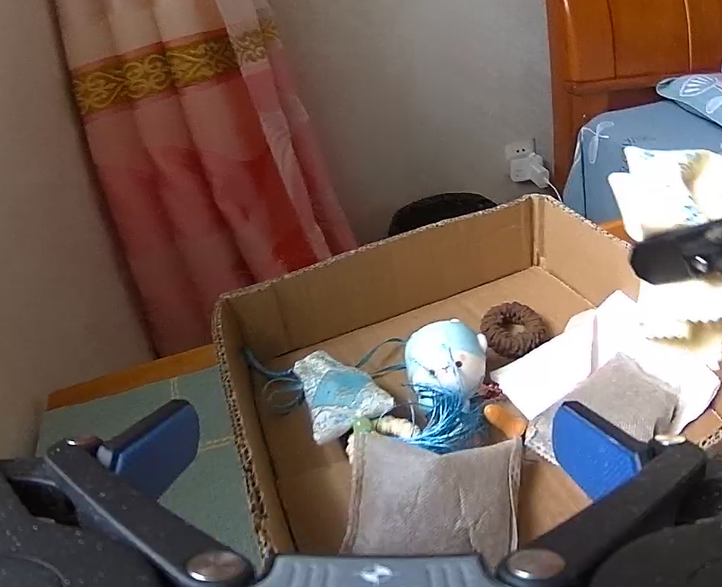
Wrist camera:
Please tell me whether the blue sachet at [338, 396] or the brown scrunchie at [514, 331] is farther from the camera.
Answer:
the brown scrunchie
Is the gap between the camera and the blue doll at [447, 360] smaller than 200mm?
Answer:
no
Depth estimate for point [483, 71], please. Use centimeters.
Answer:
~115.5cm
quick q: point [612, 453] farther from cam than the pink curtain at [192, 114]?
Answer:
no
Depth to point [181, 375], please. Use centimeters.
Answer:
~39.6cm
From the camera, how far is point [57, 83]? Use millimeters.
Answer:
~586mm
